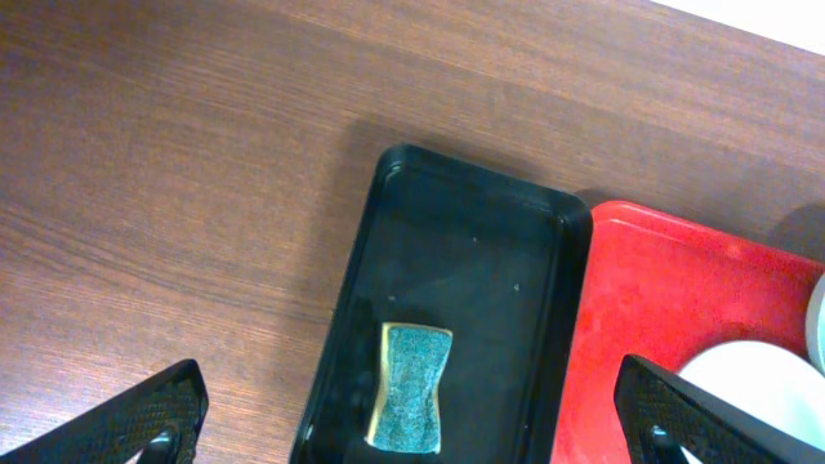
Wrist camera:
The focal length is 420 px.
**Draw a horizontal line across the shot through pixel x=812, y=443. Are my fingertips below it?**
No.

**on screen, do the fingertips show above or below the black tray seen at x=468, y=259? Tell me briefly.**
The fingertips appear below the black tray seen at x=468, y=259 in the photo.

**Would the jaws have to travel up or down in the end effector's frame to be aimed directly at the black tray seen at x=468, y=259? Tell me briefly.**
Shift down.

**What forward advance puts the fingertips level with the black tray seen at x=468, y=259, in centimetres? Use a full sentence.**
Projected onto the approach axis, the distance from the fingertips to the black tray seen at x=468, y=259 comes to 24.9 centimetres.

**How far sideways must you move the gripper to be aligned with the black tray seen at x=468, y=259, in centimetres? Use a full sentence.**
The sideways correction needed to align the end effector with the black tray seen at x=468, y=259 is 4.8 centimetres right.

